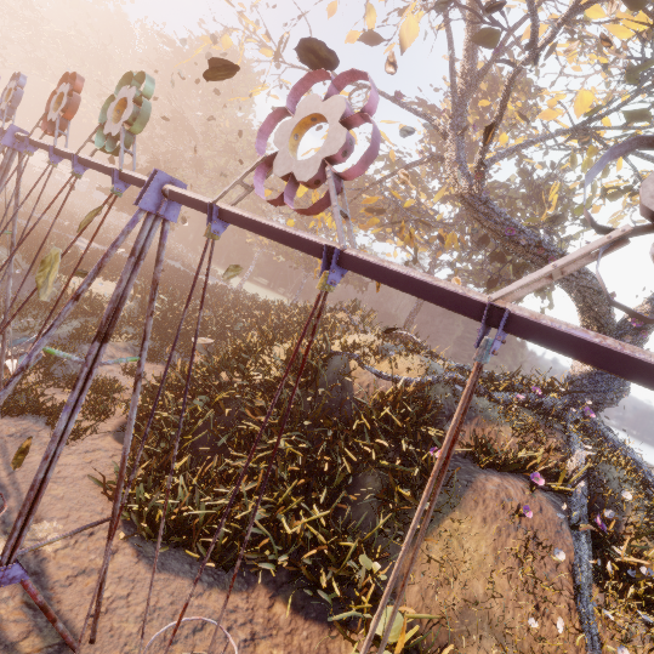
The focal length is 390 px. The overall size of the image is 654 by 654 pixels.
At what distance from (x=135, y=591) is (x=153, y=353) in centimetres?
1146

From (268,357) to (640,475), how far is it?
12.2 metres

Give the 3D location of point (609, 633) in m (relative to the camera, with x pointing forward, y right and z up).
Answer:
(7.01, 4.99, -5.37)

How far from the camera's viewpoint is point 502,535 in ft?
27.8

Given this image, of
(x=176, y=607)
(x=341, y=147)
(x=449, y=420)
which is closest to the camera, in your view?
(x=341, y=147)

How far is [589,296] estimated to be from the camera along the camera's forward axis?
13634 millimetres

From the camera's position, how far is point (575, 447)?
38.4 ft

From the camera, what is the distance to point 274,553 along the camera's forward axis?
325 inches

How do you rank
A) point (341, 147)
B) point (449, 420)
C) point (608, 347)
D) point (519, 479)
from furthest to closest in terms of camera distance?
point (449, 420) > point (519, 479) > point (341, 147) > point (608, 347)

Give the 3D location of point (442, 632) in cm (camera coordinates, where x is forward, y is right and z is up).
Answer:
(762, 219, -573)

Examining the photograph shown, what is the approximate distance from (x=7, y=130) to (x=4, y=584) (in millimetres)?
7527

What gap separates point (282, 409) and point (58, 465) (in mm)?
4945

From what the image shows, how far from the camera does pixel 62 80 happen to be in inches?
259

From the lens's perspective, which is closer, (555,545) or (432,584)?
(432,584)

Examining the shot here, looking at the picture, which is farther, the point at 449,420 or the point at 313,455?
the point at 449,420

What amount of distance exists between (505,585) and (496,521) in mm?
1152

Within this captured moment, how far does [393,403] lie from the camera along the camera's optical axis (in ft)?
33.5

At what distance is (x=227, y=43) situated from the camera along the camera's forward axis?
1630 centimetres

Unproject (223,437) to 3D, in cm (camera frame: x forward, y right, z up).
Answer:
(1049, -268, -286)

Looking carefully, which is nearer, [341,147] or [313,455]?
[341,147]

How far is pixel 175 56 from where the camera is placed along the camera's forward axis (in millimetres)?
42423

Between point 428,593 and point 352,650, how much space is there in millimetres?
1937

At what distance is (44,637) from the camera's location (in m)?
5.81
